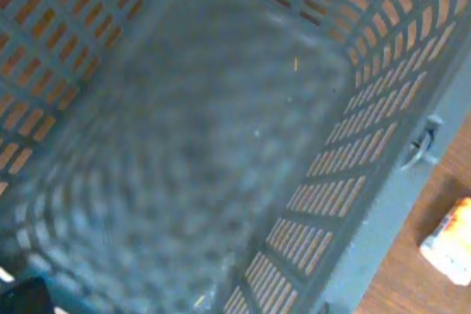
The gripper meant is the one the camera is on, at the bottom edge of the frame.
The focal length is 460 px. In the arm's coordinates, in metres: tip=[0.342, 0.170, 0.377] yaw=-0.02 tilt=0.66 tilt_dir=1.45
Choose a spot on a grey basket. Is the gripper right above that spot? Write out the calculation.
Grey basket: pixel (160, 69)
Spot straight below the gripper: (251, 246)
Error right in the picture ≈ -0.100 m
Error up in the picture ≈ 0.180 m
Picture right, in the arm's axes = (cos(yaw), sin(yaw)) = (cos(-0.02), sin(-0.02)) = (1.000, -0.020)
Picture up, in the arm's axes = (-sin(yaw), cos(yaw)) = (0.020, 1.000)
Move = error right × picture right + error up × picture up = -0.100 × (1.000, -0.020) + 0.180 × (0.020, 1.000) = (-0.096, 0.182) m
New position = tip + move = (0.342, 0.170) + (-0.096, 0.182) = (0.246, 0.352) m
Length of the move = √((-0.096)² + 0.182²) = 0.206 m
Lined up (within 0.02 m)? 0.206 ≥ 0.02, so no
